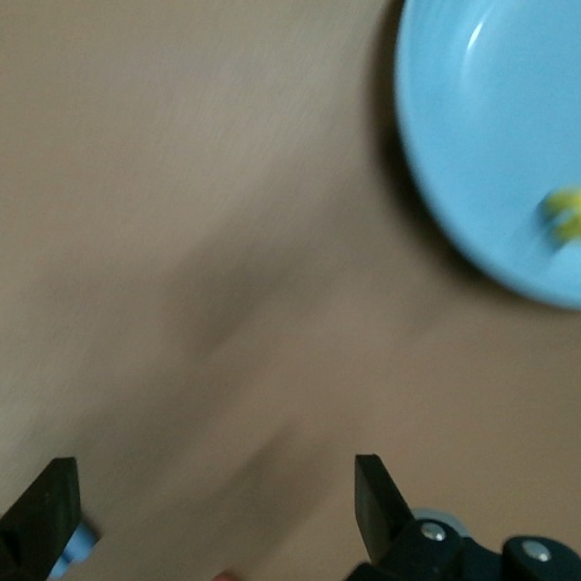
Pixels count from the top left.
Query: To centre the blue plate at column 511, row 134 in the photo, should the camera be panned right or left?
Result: Right
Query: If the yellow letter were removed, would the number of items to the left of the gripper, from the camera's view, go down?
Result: No
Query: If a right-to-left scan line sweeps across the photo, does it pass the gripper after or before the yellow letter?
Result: After
